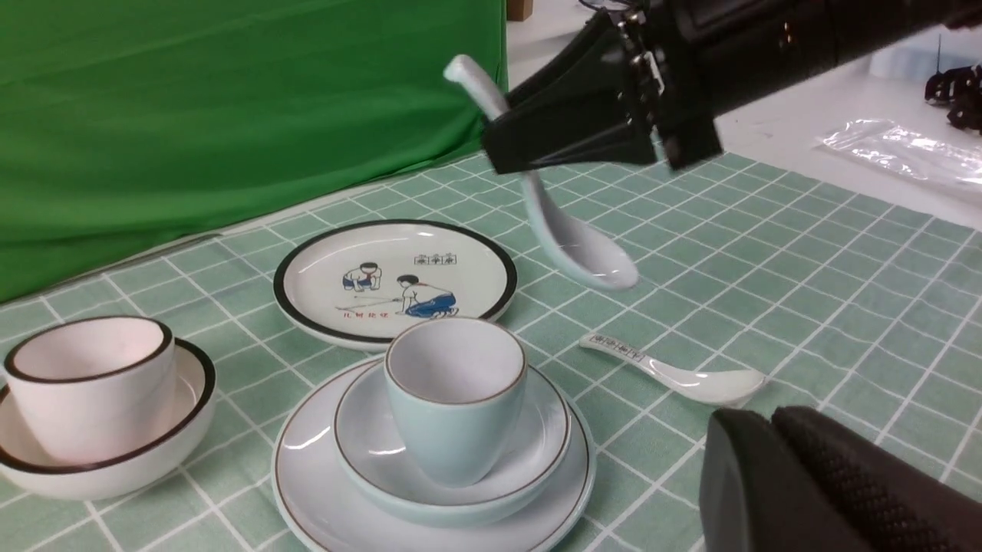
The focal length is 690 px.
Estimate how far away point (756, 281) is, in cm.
61.3
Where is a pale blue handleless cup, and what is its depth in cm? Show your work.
Pixel: (455, 357)
Edges: (456, 317), (456, 486)
Span in the image = 486 - 317 = 169 px
Real span: about 9.2 cm
Depth = focal length * real span / span in the image = 690 * 9.2 / 169 = 37.6 cm
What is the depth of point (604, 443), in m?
0.436
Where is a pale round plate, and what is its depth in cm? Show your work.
Pixel: (383, 274)
Edges: (283, 311), (503, 249)
Span in the image = sqrt((503 - 283)^2 + (311 - 249)^2) = 229 px
Real span: about 19.0 cm
Depth = focal length * real span / span in the image = 690 * 19.0 / 229 = 57.2 cm
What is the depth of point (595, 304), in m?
0.571
